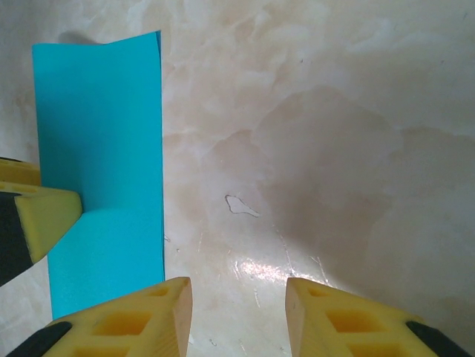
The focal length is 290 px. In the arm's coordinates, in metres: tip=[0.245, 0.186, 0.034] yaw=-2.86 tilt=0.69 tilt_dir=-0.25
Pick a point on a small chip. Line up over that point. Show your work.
Small chip: pixel (243, 206)
Spot straight below the gripper: (276, 265)
Error right in the image ≈ -0.014 m
Error up in the image ≈ 0.022 m
Image right, in the arm's axes = (cos(yaw), sin(yaw)) = (cos(-2.86), sin(-2.86)) = (-0.961, -0.278)
Image up, in the arm's axes = (-sin(yaw), cos(yaw)) = (0.278, -0.961)
Move = error right × image right + error up × image up = -0.014 × (-0.961, -0.278) + 0.022 × (0.278, -0.961) = (0.020, -0.017) m
New position = tip + move = (0.245, 0.186) + (0.020, -0.017) = (0.265, 0.169) m
Length of the move = √(0.020² + (-0.017)²) = 0.026 m
Lined up before the move (within 0.02 m)? 0.026 ≥ 0.02, so no
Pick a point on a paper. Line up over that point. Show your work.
Paper: pixel (100, 134)
Spot straight below the gripper: (276, 265)
Error right in the image ≈ -0.106 m
Error up in the image ≈ 0.054 m
Image right, in the arm's axes = (cos(yaw), sin(yaw)) = (cos(-2.86), sin(-2.86)) = (-0.961, -0.278)
Image up, in the arm's axes = (-sin(yaw), cos(yaw)) = (0.278, -0.961)
Move = error right × image right + error up × image up = -0.106 × (-0.961, -0.278) + 0.054 × (0.278, -0.961) = (0.117, -0.022) m
New position = tip + move = (0.245, 0.186) + (0.117, -0.022) = (0.362, 0.164) m
Length of the move = √(0.117² + (-0.022)²) = 0.119 m
Lined up before the move (within 0.02 m)? 0.119 ≥ 0.02, so no
